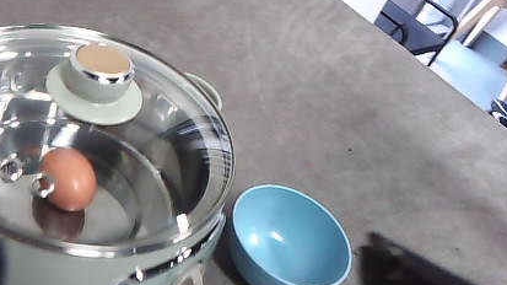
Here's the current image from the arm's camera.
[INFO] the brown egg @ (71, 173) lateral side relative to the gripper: left
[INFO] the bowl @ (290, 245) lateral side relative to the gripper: right
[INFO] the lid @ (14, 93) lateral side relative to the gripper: left
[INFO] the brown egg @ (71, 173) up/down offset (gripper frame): down by 4.4 inches
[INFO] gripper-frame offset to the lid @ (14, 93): left by 5.5 inches, then down by 2.0 inches, then forward by 12.7 inches
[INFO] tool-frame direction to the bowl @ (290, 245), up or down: down
